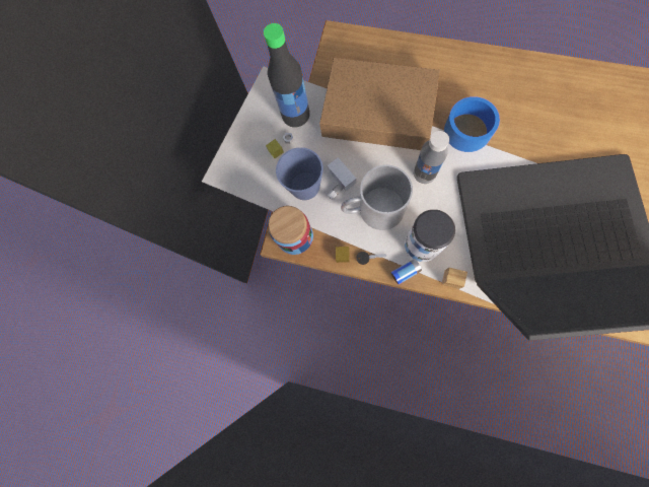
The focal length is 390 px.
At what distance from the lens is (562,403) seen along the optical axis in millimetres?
1503

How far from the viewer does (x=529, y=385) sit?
60.08 inches

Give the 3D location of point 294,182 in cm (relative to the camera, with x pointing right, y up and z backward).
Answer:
(-6.0, 12.3, -77.8)

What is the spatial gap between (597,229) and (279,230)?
1.877ft

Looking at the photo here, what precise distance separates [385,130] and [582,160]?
0.376 metres

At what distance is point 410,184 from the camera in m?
0.654

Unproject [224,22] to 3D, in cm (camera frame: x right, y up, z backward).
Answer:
(-51.7, 114.2, -201.5)

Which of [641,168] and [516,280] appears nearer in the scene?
[516,280]

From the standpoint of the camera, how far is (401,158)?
77.6 centimetres

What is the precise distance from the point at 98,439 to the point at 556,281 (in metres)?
1.789

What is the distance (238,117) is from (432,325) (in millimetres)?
1168

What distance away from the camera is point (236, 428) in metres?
0.838

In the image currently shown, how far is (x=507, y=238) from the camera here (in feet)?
2.336

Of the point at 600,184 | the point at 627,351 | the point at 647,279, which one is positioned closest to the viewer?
the point at 647,279

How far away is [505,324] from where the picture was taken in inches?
62.32

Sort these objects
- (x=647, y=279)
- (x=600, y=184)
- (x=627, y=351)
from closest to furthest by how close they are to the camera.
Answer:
(x=647, y=279) < (x=600, y=184) < (x=627, y=351)

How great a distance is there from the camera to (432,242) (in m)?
0.611

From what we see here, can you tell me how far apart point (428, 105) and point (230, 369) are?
4.353 feet

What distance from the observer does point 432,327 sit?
160.2cm

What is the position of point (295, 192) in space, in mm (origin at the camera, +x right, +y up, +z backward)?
(-52, 92, -696)

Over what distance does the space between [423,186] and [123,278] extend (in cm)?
150.4

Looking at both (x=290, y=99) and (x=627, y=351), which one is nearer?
(x=290, y=99)
